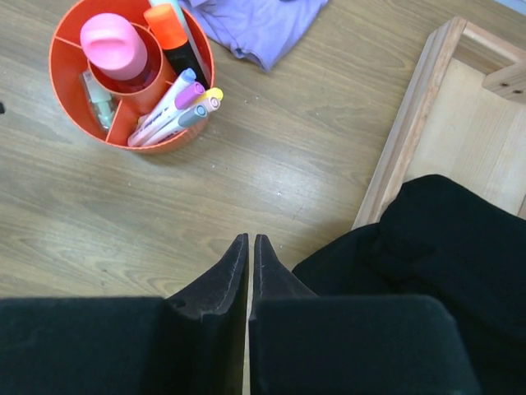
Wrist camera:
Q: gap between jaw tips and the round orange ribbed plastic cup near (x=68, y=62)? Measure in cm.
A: 29.0
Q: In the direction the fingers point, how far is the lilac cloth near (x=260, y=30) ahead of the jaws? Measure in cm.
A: 30.1
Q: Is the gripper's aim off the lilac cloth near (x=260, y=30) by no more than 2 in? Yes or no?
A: Yes.
